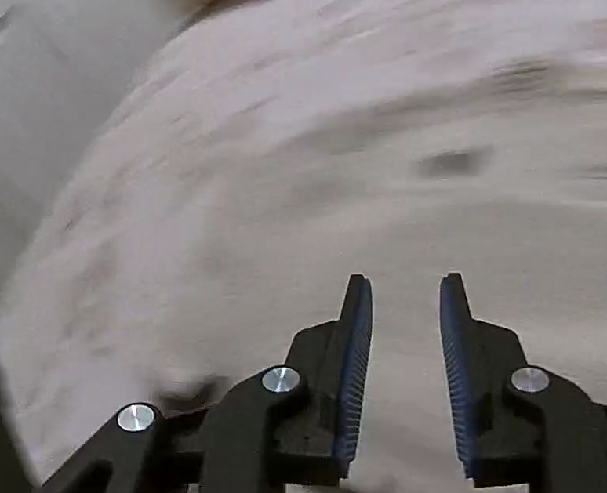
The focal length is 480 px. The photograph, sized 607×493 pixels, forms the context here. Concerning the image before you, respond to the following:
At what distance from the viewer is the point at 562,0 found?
284 millimetres

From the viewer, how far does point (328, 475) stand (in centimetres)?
7.6

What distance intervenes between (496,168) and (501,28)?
0.462 feet

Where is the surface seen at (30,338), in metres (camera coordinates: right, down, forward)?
(-0.277, 0.102, 0.425)

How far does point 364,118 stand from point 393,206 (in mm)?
94

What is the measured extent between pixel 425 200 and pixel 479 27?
0.164 m

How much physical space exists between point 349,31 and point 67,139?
0.947 m

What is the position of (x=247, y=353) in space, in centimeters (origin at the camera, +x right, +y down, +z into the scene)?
(-3.4, 6.2, 27.5)

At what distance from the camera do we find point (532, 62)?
267 millimetres

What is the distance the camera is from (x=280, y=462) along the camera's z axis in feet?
0.250

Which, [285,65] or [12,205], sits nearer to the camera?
[285,65]

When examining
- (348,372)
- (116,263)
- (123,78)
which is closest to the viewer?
(348,372)

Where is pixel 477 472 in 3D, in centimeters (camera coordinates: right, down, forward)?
(2.6, 3.8, 6.9)

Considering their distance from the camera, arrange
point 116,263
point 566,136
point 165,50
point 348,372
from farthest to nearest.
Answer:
point 165,50 → point 116,263 → point 566,136 → point 348,372

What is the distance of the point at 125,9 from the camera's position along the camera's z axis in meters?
1.151

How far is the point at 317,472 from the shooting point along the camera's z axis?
0.251ft

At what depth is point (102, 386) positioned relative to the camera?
331 mm

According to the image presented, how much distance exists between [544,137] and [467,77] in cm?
9.1

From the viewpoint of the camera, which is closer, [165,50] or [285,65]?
[285,65]

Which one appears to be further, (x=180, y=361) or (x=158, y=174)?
(x=158, y=174)

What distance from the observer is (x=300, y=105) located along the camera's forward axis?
0.383 meters

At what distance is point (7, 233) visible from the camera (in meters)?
1.000

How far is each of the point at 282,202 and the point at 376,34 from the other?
177 mm
